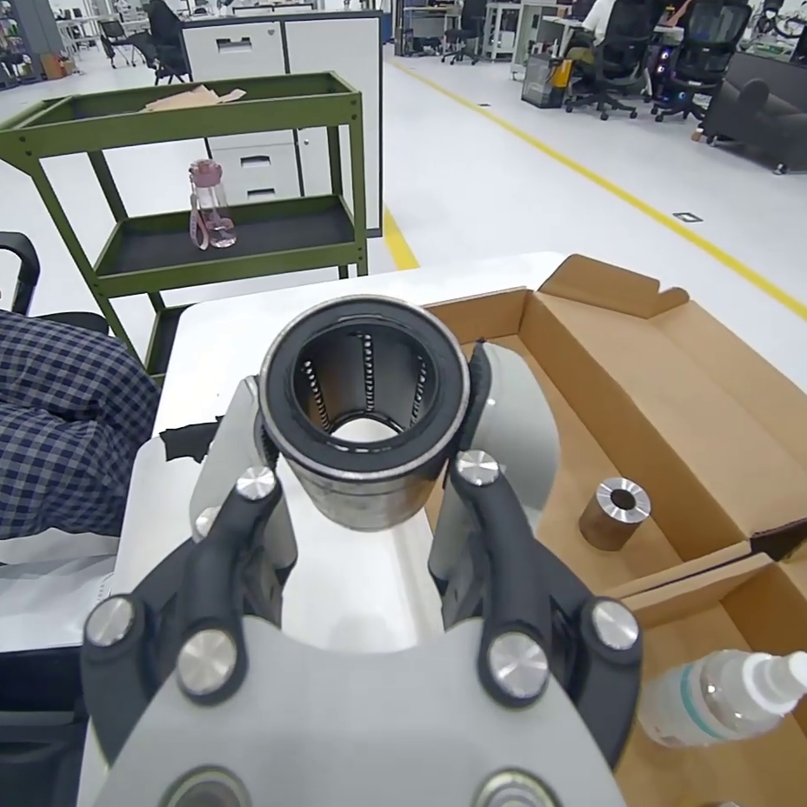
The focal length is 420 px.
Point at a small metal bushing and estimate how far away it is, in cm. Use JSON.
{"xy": [613, 513], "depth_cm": 29.9}
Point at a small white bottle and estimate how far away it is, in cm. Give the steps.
Pixel: (722, 695)
Edges: (719, 651), (736, 740)
Apparent size = sqrt((736 - 719)**2 + (740 - 651)**2) = 91 px
Real size ~ 4.0 cm
Distance = focal length * real size / apparent size = 420 * 4.0 / 91 = 18.5 cm
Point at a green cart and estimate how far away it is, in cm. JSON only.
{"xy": [239, 265], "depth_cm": 96.8}
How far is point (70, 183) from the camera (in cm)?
260.7
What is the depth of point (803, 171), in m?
2.782
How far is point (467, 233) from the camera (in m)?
2.023
